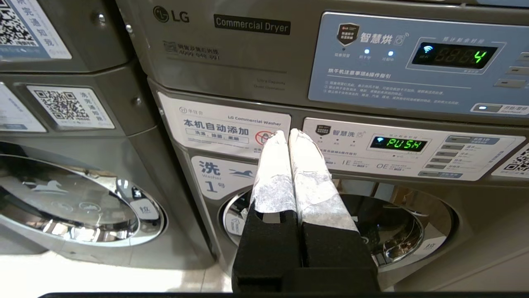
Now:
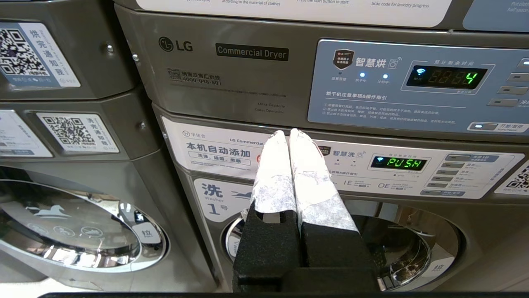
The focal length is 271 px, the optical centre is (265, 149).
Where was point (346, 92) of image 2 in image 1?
[349, 69]
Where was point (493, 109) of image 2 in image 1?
[499, 90]
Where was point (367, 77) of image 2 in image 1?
[372, 54]
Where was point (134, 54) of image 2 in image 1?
[128, 25]
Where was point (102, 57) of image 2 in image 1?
[94, 27]
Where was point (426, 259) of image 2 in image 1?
[419, 238]
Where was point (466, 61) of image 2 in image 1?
[476, 38]
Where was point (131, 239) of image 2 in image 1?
[129, 214]
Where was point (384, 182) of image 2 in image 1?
[382, 163]
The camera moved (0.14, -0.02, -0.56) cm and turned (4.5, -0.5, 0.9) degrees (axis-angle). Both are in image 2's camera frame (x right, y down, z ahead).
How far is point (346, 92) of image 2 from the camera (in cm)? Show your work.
Same point in image 1: (349, 69)
Lens distortion: small
With the camera's turn undone = (349, 69) rotated by (-4.5, 0.5, -0.9) degrees = (349, 90)
Shift in x = 349 - 346 = 3 px, too small to triangulate
Depth ≈ 29.3 cm
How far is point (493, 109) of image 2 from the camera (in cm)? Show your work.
Same point in image 1: (499, 90)
Lens distortion: small
With the camera's turn undone = (499, 90) rotated by (-4.5, 0.5, -0.9) degrees = (499, 108)
Shift in x = 499 - 493 = 6 px, too small to triangulate
Depth ≈ 29.1 cm
